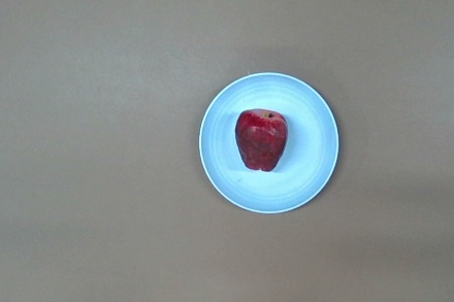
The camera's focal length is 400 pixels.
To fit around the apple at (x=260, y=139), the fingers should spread 2.6 inches.
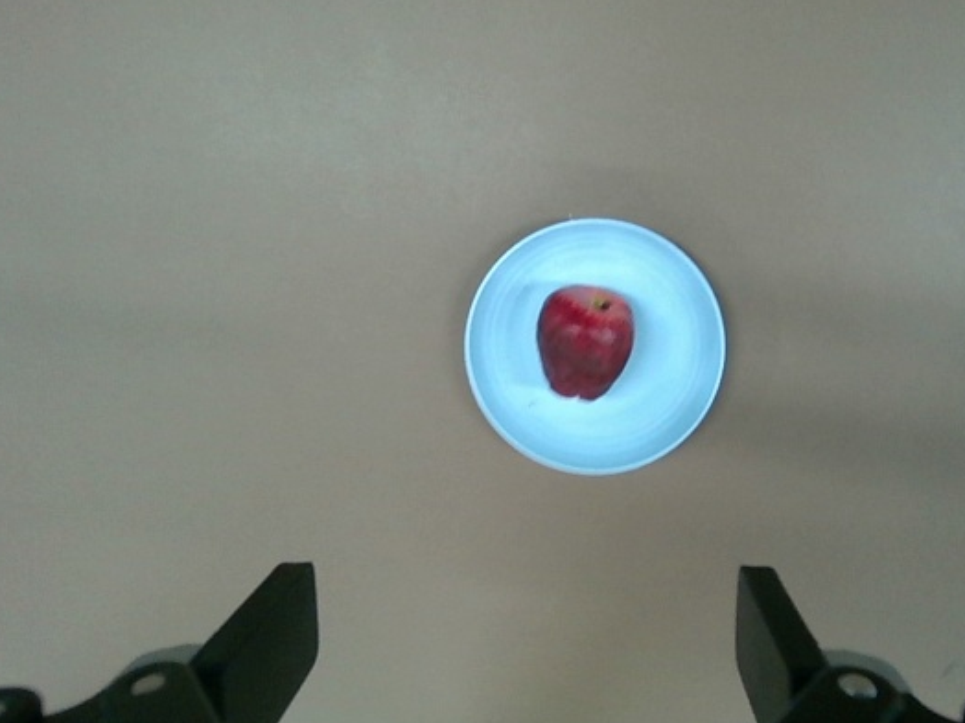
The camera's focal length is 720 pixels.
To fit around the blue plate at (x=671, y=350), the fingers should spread 8.0 inches.
